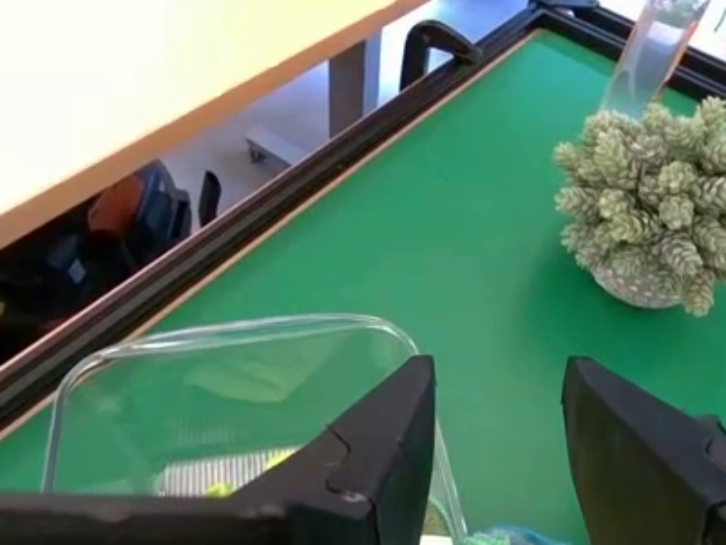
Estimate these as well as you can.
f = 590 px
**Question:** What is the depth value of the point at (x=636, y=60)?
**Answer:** About 0.484m

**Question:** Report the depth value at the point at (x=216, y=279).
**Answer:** About 0.433m

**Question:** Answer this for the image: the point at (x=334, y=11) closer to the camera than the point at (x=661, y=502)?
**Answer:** No

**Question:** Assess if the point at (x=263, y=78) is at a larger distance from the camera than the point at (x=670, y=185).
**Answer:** Yes

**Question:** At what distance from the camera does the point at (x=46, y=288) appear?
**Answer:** About 0.875m

